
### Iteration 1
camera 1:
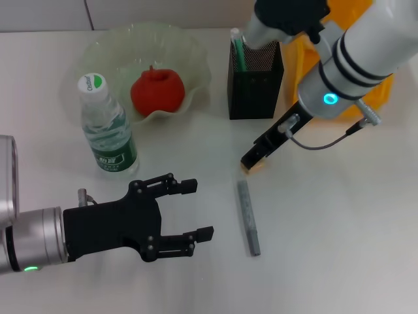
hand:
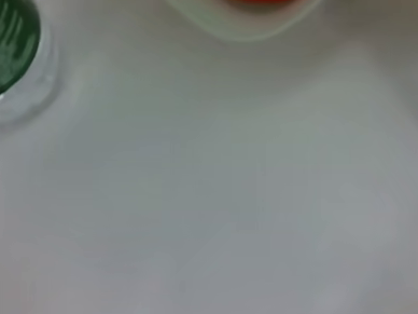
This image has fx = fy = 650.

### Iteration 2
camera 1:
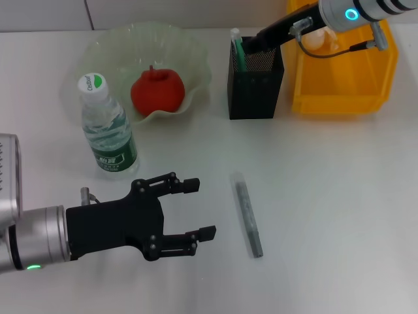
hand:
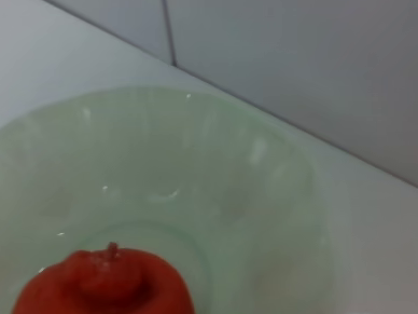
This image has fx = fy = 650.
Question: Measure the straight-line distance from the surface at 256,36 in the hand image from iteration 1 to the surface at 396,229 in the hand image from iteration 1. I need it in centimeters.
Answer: 8.9 cm

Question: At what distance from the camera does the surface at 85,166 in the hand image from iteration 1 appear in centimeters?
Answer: 26.8 cm

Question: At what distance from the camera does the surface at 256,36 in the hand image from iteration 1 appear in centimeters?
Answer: 21.5 cm

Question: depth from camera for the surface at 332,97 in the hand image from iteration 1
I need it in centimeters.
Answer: 25.9 cm

